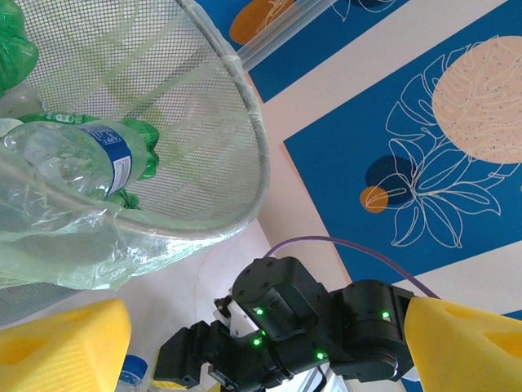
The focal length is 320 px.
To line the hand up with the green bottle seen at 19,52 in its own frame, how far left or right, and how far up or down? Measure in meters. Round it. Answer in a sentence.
In the gripper's own frame, pointing the fingers straight at the green bottle seen at 19,52 calls for a shift of 0.16 m left and 0.07 m up.
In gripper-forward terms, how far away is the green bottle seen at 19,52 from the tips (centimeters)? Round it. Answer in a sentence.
Measured along the approach axis, the fingertips are short of the green bottle seen at 19,52 by 15 cm.
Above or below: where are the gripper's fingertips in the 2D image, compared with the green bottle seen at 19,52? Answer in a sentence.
In the 2D image, the gripper's fingertips are below the green bottle seen at 19,52.
